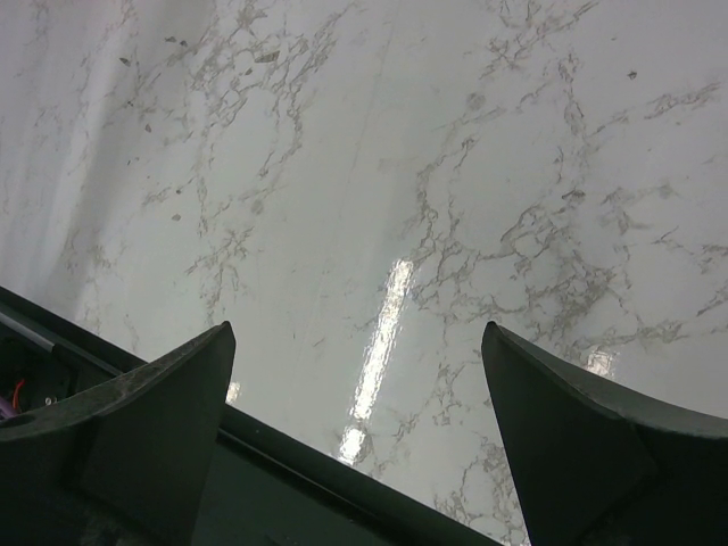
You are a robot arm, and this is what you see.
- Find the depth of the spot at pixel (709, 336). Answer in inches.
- 9.8 inches
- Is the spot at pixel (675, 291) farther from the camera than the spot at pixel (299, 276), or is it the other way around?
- the spot at pixel (299, 276)
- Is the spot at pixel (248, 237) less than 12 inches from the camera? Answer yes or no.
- no
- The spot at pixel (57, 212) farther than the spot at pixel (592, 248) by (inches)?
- 8.4 inches
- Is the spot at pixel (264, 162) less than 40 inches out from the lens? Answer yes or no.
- yes
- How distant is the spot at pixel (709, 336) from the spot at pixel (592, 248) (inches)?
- 3.1 inches
